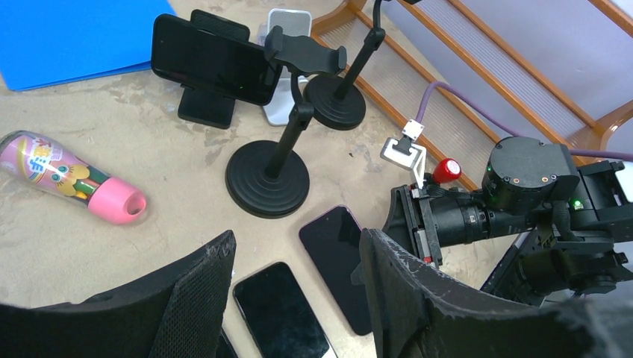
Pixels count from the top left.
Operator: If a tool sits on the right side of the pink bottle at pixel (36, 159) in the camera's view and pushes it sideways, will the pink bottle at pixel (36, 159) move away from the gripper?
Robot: Yes
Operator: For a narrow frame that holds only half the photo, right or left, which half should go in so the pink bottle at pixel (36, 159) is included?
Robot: Left
